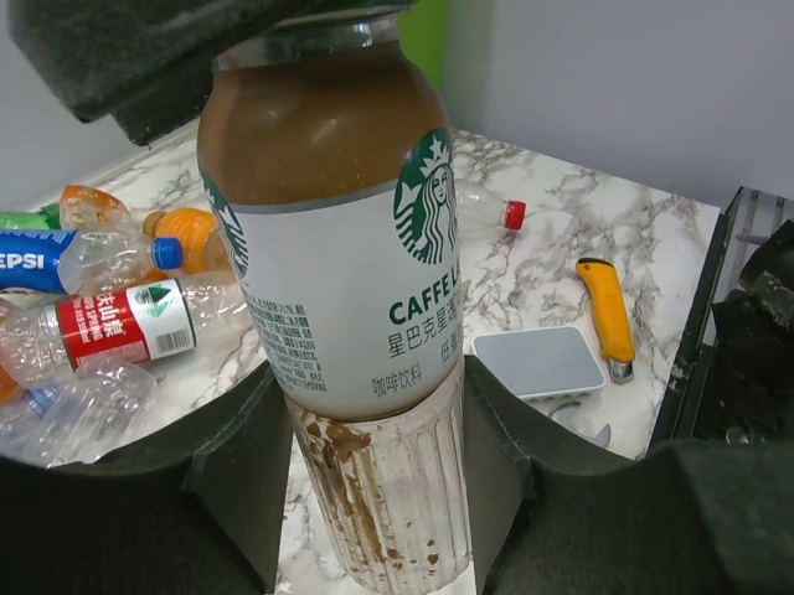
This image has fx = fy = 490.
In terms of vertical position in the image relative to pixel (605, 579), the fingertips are further up.
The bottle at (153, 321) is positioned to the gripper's left.
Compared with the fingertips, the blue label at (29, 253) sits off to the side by 31.2 cm left.
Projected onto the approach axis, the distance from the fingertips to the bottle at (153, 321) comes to 15.8 cm.
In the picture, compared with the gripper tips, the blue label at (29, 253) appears higher.
